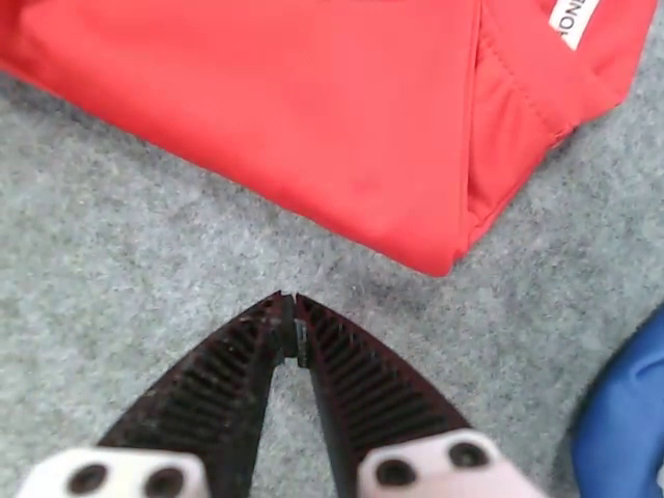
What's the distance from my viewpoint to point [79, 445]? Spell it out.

fourteen centimetres

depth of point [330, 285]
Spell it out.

fifteen centimetres

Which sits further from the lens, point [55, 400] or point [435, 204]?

point [55, 400]

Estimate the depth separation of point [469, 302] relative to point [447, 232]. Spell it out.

five centimetres

